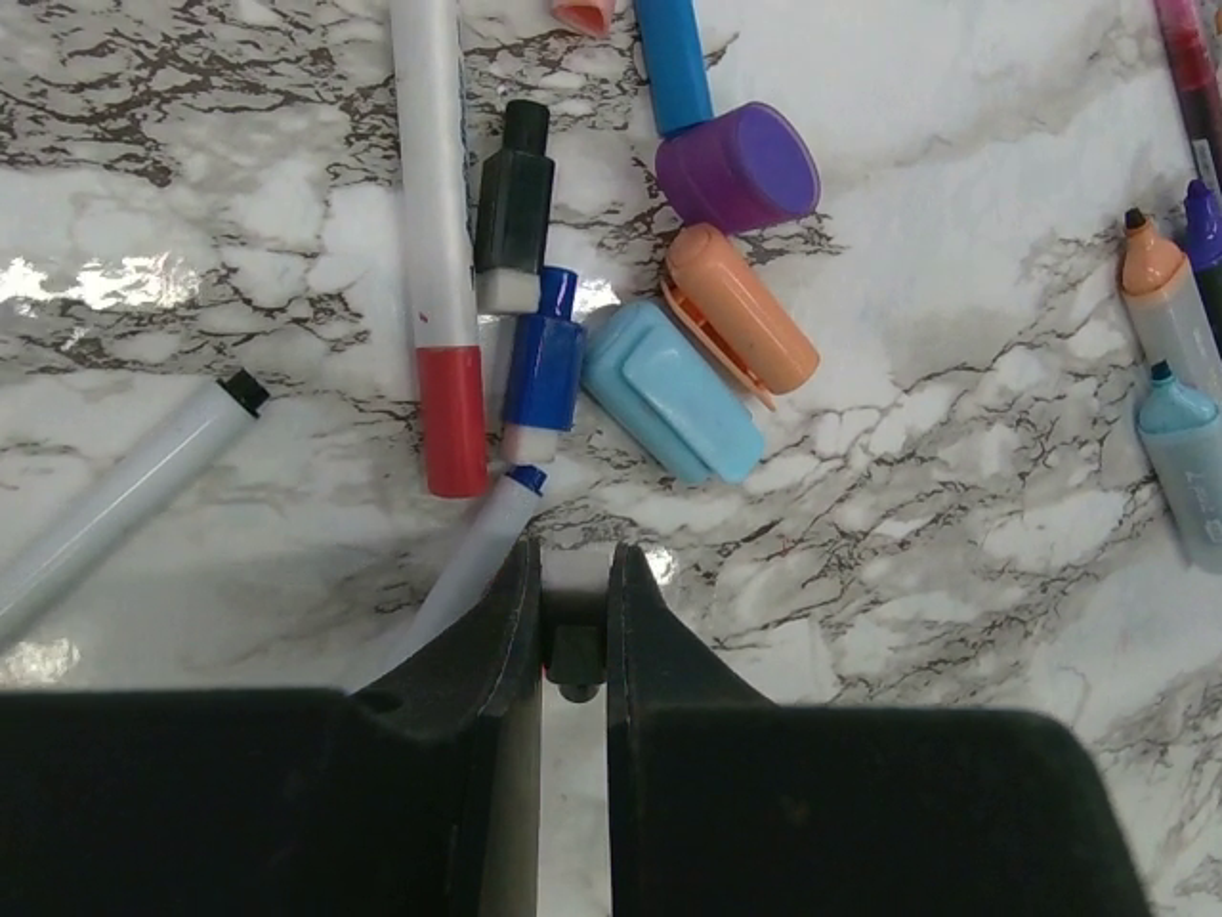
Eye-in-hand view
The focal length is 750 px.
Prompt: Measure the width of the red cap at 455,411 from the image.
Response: That'd be about 1.2 cm.

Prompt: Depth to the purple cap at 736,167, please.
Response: Roughly 14.7 cm from the viewpoint.

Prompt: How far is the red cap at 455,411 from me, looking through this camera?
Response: Estimated at 14.8 cm.

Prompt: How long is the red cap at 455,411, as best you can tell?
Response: Approximately 3.0 cm.

